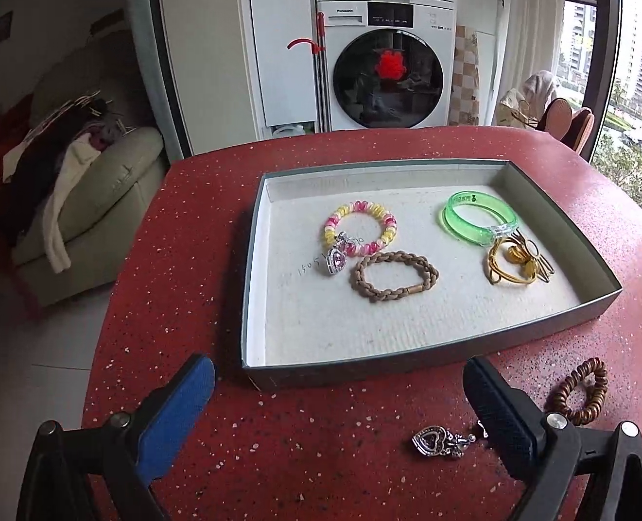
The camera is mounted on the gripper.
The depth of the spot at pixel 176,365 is 19.1 cm.
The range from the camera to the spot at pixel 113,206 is 73.5 cm.
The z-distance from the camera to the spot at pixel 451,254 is 23.8 cm.
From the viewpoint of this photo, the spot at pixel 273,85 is 113.7 cm away.
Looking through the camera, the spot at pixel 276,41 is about 98.9 cm away.
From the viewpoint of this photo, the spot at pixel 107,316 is 22.7 cm away.
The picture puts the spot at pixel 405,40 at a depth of 97.7 cm.
